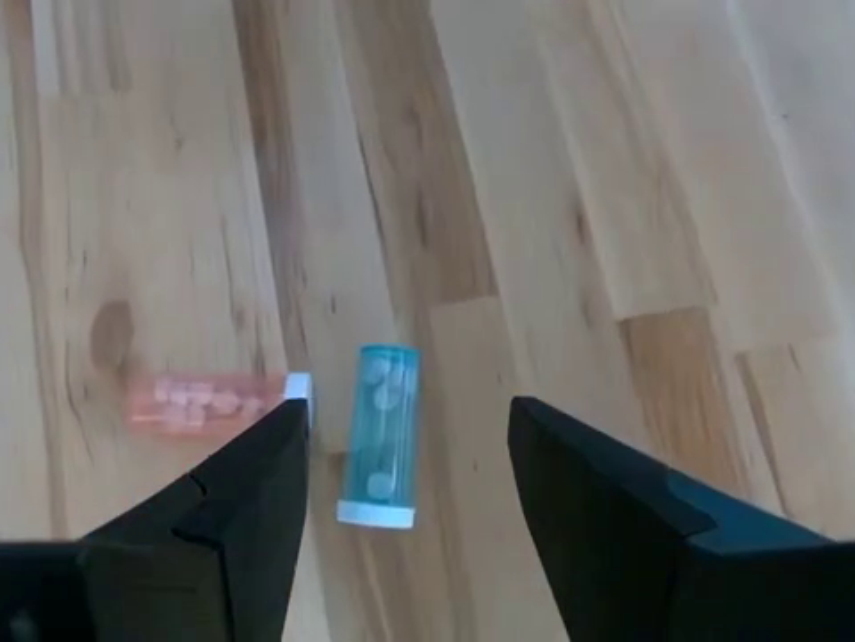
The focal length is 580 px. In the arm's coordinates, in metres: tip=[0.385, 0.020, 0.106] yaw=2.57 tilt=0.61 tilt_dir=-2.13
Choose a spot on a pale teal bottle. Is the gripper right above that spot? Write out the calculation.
Pale teal bottle: pixel (378, 498)
Spot straight below the gripper: (396, 441)
Error right in the picture ≈ -0.006 m
Error up in the picture ≈ -0.020 m
Picture right, in the arm's axes = (cos(yaw), sin(yaw)) = (cos(2.57), sin(2.57)) = (-0.841, 0.541)
Picture up, in the arm's axes = (-sin(yaw), cos(yaw)) = (-0.541, -0.841)
Move = error right × picture right + error up × picture up = -0.006 × (-0.841, 0.541) + (-0.020) × (-0.541, -0.841) = (0.016, 0.014) m
New position = tip + move = (0.385, 0.020) + (0.016, 0.014) = (0.401, 0.034) m
Length of the move = √(0.016² + 0.014²) = 0.021 m
Lined up (within 0.02 m)? 0.021 ≥ 0.02, so no
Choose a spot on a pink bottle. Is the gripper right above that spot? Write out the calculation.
Pink bottle: pixel (180, 403)
Spot straight below the gripper: (396, 441)
Error right in the picture ≈ -0.081 m
Error up in the picture ≈ 0.013 m
Picture right, in the arm's axes = (cos(yaw), sin(yaw)) = (cos(2.57), sin(2.57)) = (-0.841, 0.541)
Picture up, in the arm's axes = (-sin(yaw), cos(yaw)) = (-0.541, -0.841)
Move = error right × picture right + error up × picture up = -0.081 × (-0.841, 0.541) + 0.013 × (-0.541, -0.841) = (0.061, -0.055) m
New position = tip + move = (0.385, 0.020) + (0.061, -0.055) = (0.446, -0.035) m
Length of the move = √(0.061² + (-0.055)²) = 0.082 m
Lined up (within 0.02 m)? 0.082 ≥ 0.02, so no
